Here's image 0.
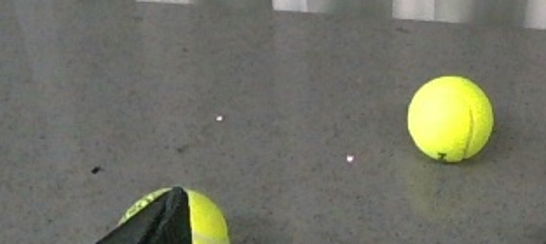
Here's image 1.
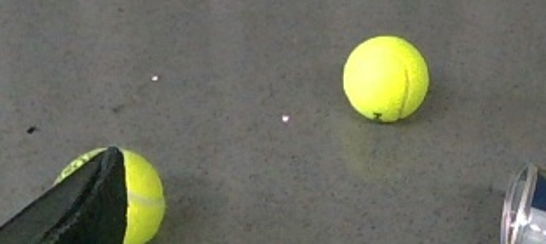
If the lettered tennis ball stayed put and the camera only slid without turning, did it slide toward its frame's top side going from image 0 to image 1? no
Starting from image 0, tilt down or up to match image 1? down
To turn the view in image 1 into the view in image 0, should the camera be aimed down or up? up
